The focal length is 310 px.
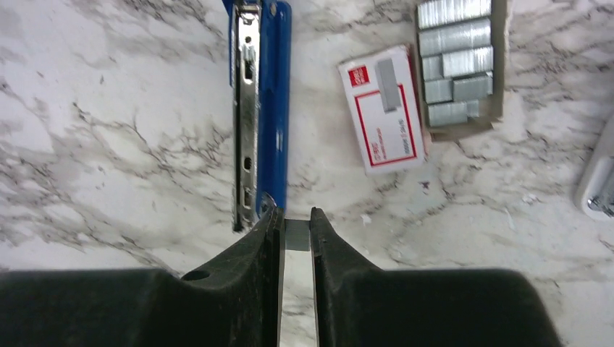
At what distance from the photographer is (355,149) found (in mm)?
204

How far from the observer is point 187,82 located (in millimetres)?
213

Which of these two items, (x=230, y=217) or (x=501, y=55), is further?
(x=230, y=217)

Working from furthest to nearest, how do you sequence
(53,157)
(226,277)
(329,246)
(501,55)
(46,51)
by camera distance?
(53,157), (46,51), (501,55), (329,246), (226,277)

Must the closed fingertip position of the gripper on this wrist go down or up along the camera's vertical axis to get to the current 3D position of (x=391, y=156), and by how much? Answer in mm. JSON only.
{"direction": "up", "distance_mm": 30}

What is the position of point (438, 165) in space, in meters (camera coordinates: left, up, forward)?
(-0.081, 0.006, 0.196)

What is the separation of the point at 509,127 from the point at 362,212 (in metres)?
0.10

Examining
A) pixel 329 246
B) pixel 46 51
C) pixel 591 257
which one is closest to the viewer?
pixel 329 246

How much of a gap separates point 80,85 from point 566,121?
0.32 metres

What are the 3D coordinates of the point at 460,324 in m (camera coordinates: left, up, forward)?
(-0.015, -0.015, 0.030)

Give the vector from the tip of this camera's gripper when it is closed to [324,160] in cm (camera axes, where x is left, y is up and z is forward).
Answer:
(-1.5, 2.9, 6.3)

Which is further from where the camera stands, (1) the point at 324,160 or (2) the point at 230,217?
(2) the point at 230,217

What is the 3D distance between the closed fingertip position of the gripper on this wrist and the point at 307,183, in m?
0.07

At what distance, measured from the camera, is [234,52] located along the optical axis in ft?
0.56

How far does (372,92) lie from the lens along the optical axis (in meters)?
0.17

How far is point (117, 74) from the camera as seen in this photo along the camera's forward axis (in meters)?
0.22

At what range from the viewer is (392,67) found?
0.17 m

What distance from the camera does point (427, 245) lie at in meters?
0.22

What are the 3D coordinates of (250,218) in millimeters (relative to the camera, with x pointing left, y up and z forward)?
(38, -29, 208)

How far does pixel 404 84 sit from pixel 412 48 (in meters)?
0.02

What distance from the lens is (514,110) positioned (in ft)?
0.57

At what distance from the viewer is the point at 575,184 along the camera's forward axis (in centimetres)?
18.3

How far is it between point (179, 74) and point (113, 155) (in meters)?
0.10

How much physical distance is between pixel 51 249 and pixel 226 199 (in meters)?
0.22

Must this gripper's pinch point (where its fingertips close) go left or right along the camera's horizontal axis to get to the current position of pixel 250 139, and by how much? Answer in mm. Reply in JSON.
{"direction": "left", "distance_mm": 29}

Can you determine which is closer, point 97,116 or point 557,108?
point 557,108

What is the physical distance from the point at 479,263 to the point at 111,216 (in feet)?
0.99
